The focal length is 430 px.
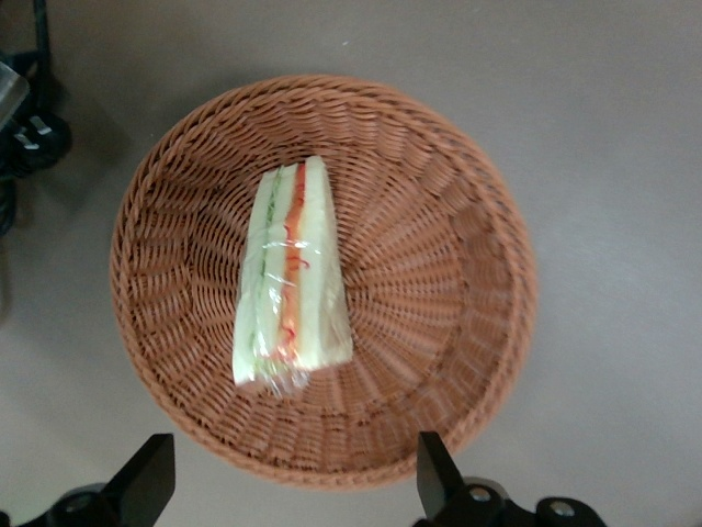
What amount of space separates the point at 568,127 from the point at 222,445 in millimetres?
346

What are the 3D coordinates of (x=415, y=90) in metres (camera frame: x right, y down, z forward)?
(0.044, -0.128, 0.305)

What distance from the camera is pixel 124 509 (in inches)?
4.22

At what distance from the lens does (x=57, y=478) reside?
0.422m

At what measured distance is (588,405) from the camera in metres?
0.342

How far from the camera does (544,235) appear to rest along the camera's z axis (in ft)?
1.038

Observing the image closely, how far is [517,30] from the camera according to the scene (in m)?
0.289

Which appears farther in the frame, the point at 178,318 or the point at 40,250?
the point at 40,250

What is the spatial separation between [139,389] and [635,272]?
426mm

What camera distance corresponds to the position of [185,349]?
0.344 metres

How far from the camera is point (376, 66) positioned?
304mm

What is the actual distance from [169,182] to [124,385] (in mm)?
208

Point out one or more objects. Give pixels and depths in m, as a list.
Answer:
- sandwich (290, 277): 0.240 m
- basket (461, 220): 0.299 m

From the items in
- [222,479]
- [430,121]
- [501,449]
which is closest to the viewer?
[430,121]

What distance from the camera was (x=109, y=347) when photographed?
1.254 feet

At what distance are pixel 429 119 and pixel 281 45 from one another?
0.134 meters

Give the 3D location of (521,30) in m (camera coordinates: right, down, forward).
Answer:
(0.114, -0.163, 0.289)

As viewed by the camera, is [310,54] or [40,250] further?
[40,250]
